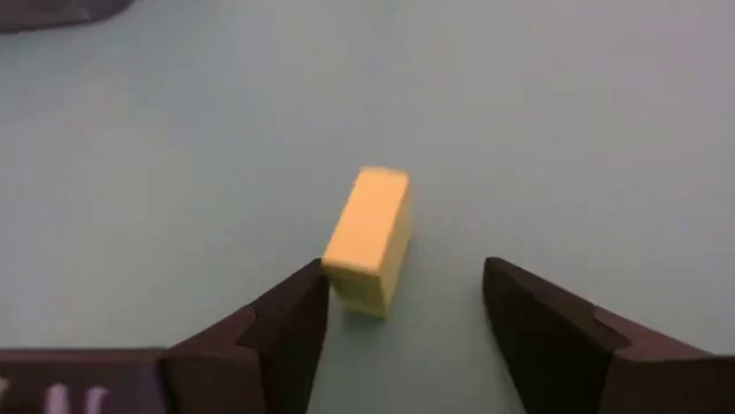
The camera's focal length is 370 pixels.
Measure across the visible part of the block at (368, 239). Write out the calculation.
Real size: about 4.2 cm
Endpoints: (349, 308), (388, 169)
Apparent size = sqrt((388 - 349)^2 + (308 - 169)^2) = 144 px
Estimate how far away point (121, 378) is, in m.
0.036
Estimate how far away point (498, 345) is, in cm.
10.7
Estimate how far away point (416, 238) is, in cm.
13.1
